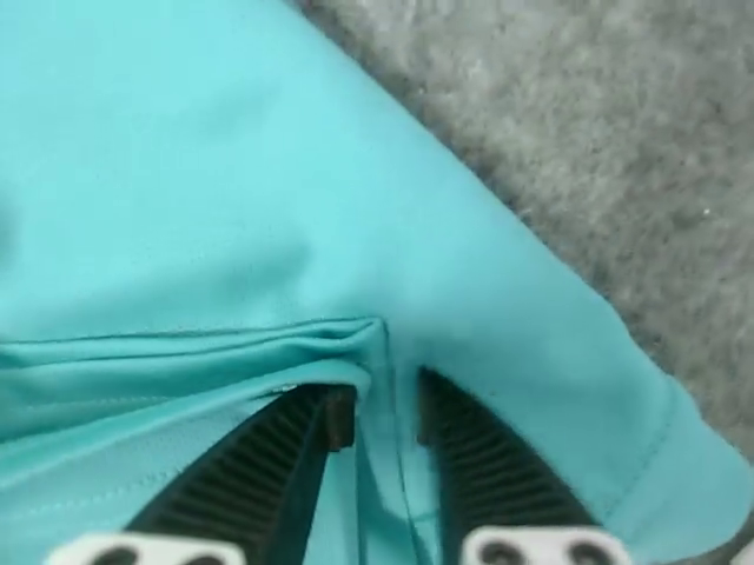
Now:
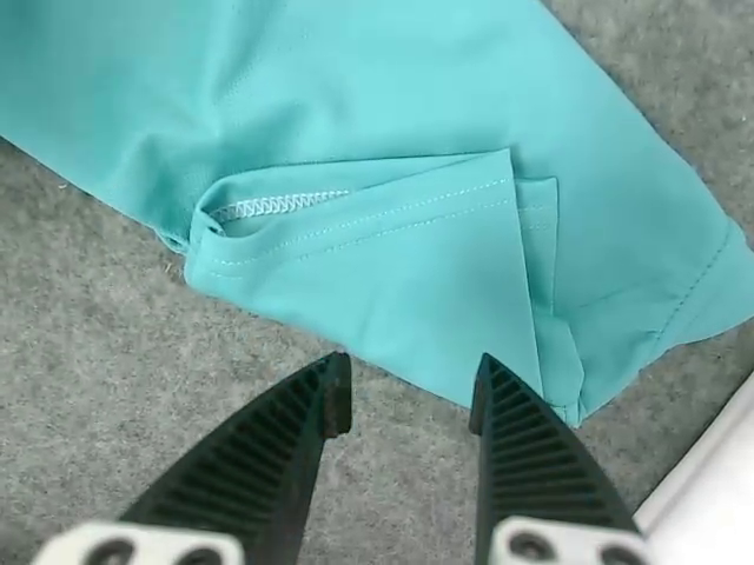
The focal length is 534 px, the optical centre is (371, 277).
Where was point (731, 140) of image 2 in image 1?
[686, 245]
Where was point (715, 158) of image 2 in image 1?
[662, 272]
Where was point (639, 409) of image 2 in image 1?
out of view
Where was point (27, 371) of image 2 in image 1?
out of view
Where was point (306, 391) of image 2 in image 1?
on the gripper
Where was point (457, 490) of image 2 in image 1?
out of view
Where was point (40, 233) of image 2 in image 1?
out of view
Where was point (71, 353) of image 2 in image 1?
out of view
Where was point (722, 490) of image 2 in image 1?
out of view
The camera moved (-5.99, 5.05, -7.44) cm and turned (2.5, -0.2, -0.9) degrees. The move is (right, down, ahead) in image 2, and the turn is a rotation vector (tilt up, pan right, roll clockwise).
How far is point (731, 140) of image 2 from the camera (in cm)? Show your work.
Match in image 1: (686, 245)
Lens distortion: small
With the camera's turn undone = (686, 245) rotated by (-2.5, 0.2, 0.9) degrees = (688, 273)
Disparity in y = 273 - 140 = 133 px
Pixels from centre = 273 - 277 = -4 px
Depth = (focal length * move down - pixels from centre * move ahead) / disparity = (534 * 5.05 - (-4) * (-7.44)) / 133 = (2696.7 - 29.76) / 133 = 2666.94 / 133 = 20.1 cm
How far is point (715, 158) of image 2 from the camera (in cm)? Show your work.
Match in image 1: (662, 272)
Lens distortion: small
With the camera's turn undone = (662, 272) rotated by (-2.5, 0.2, 0.9) degrees = (664, 300)
Disparity in y = 300 - 158 = 142 px
Pixels from centre = 300 - 277 = 23 px
Depth = (focal length * move down - pixels from centre * move ahead) / disparity = (534 * 5.05 - 23 * (-7.44)) / 142 = (2696.7 - (-171.12)) / 142 = 2867.82 / 142 = 20.2 cm
